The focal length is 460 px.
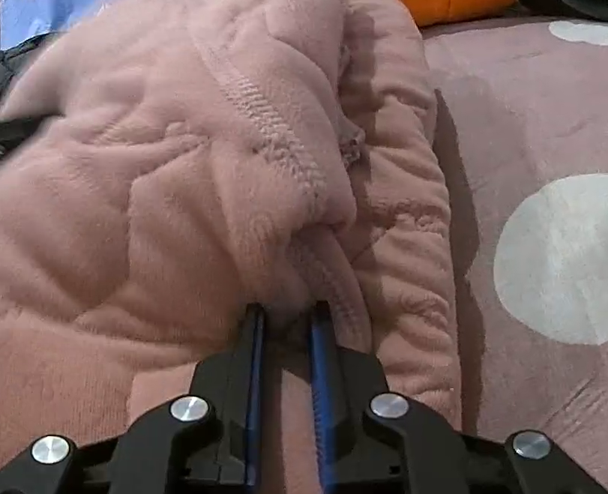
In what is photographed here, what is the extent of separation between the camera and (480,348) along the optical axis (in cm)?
13.6

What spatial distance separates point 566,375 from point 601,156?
0.093m

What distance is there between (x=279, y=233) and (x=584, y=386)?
0.097m

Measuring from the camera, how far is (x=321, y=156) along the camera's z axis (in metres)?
0.114

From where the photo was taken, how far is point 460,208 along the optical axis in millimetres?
172

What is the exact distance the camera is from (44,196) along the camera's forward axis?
0.372ft

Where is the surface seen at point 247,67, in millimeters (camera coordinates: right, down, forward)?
(-16, -49, 120)

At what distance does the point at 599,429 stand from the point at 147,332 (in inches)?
4.85

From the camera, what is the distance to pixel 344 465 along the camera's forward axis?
72 mm

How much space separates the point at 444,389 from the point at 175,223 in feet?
0.258

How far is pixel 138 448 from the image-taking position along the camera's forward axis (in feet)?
0.222

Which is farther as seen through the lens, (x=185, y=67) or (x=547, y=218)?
(x=547, y=218)

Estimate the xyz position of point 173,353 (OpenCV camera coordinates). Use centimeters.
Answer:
(-3.1, 2.6, 10.6)

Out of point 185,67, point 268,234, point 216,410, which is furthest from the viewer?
point 185,67

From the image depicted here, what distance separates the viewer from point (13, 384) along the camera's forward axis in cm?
9.2

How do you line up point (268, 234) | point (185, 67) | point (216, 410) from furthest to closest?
point (185, 67)
point (268, 234)
point (216, 410)

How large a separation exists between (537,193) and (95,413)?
161mm

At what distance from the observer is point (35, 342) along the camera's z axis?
0.099m

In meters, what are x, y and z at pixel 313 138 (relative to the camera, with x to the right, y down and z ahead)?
(0.003, -0.027, 0.115)

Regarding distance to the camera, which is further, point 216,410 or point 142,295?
point 142,295

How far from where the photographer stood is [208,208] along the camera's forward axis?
10.9 cm

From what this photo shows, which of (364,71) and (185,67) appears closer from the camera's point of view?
(185,67)

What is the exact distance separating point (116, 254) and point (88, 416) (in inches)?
1.61
